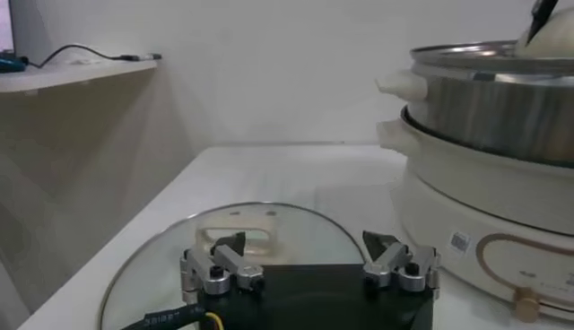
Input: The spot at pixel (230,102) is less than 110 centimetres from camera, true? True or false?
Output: true
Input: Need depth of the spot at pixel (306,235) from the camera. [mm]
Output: I'd say 381 millimetres.
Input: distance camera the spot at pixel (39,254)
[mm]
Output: 944 millimetres.
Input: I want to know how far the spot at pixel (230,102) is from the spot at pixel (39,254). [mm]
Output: Around 841 millimetres, point to point.
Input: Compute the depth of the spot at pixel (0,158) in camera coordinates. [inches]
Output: Looks like 31.4 inches.
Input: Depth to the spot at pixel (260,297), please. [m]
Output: The spot at pixel (260,297) sits about 0.146 metres away.
